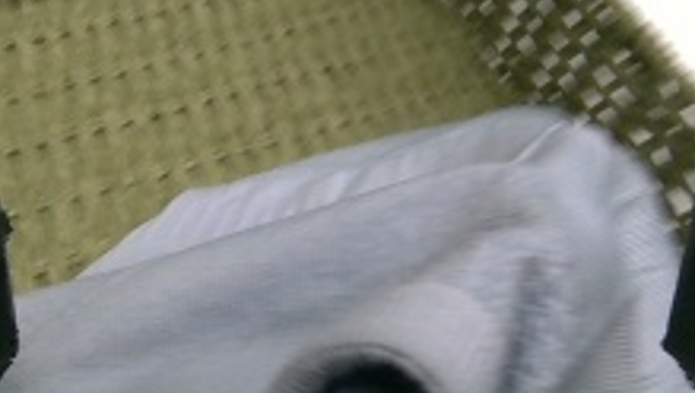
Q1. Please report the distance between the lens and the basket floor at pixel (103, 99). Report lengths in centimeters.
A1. 25.3 cm

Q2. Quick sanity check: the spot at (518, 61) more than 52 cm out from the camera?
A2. nope

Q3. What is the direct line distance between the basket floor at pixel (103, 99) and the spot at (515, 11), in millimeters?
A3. 155 mm

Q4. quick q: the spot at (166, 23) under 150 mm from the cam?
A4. nope

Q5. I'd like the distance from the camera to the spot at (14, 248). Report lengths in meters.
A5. 0.216 m

